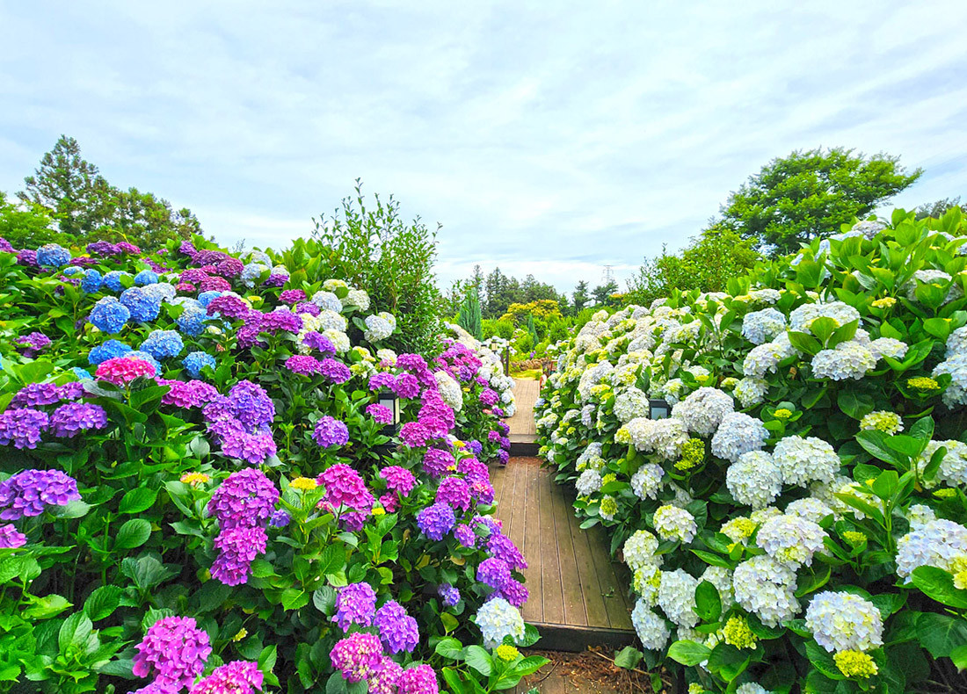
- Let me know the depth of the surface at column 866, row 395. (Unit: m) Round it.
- Relative to the camera, the surface at column 866, row 395 sits at a depth of 1.40 metres.
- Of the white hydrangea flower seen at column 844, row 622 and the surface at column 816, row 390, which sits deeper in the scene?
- Between the white hydrangea flower seen at column 844, row 622 and the surface at column 816, row 390, the greater distance from the camera belongs to the surface at column 816, row 390.
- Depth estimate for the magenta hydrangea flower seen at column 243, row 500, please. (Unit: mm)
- Measured from the camera, the magenta hydrangea flower seen at column 243, row 500 is 1067 millimetres away.
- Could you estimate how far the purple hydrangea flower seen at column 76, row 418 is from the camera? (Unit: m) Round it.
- In camera coordinates, the purple hydrangea flower seen at column 76, row 418 has a depth of 1.09 metres.
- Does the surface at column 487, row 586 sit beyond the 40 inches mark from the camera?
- yes
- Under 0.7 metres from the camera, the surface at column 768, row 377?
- no
